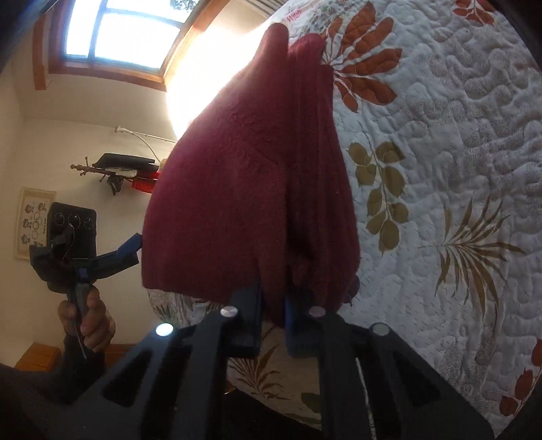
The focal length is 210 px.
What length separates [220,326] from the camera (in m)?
0.067

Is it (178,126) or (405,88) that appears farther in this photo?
(178,126)

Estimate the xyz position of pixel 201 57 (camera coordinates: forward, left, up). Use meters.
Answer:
(1.359, 0.643, 1.478)

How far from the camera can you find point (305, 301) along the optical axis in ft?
0.280

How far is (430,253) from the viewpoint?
0.135 metres

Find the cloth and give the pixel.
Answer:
(257,169)

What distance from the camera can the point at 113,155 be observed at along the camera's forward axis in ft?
5.371

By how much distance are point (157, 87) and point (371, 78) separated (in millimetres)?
2380

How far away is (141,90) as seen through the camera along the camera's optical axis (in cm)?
160.1

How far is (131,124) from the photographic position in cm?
203.4

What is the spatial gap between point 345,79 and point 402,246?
0.170m

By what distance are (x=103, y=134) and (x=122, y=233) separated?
135.9 centimetres

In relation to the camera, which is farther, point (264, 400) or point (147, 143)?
point (147, 143)

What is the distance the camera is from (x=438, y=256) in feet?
0.422

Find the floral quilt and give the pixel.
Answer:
[457,169]

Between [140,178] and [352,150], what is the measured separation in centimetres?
244.4

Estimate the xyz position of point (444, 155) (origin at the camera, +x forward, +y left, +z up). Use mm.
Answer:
(122, -145, 56)

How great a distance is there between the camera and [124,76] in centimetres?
132.7

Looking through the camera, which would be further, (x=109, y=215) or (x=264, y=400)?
(x=109, y=215)
